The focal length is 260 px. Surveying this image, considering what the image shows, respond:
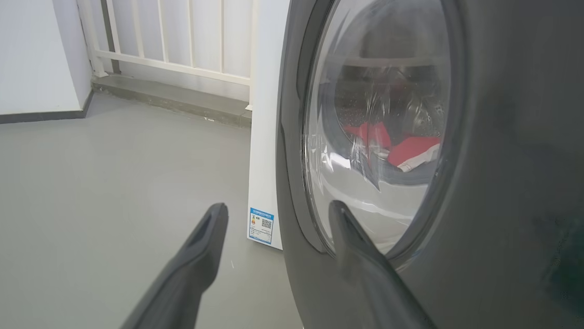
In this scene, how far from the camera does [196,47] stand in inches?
45.90

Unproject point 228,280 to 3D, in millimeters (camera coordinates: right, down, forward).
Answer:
(-158, 289, 620)

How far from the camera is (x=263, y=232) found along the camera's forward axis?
711 mm

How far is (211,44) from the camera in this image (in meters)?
1.138

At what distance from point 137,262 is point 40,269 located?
0.225m

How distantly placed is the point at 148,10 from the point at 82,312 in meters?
1.220

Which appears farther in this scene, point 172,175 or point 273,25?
point 172,175

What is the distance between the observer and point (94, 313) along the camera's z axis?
51.2cm

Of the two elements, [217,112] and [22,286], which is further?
[217,112]

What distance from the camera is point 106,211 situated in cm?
75.5

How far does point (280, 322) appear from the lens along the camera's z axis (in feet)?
1.812

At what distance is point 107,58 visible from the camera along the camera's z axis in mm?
1345

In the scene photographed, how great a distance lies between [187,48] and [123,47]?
1.298 feet

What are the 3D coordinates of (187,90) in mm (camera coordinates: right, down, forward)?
(-562, -399, 1345)

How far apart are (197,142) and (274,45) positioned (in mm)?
813

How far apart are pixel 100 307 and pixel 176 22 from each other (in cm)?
113.8

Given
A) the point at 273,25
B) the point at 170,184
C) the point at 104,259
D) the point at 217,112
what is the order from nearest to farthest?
the point at 273,25 → the point at 104,259 → the point at 170,184 → the point at 217,112

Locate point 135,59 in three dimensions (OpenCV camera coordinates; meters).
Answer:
(-0.815, -0.545, 1.274)

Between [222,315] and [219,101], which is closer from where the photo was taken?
[222,315]

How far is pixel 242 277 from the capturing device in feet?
2.083

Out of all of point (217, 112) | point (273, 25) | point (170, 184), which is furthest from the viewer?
point (217, 112)

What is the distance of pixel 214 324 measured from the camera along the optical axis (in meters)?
0.529

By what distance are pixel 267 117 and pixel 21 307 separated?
0.669 metres
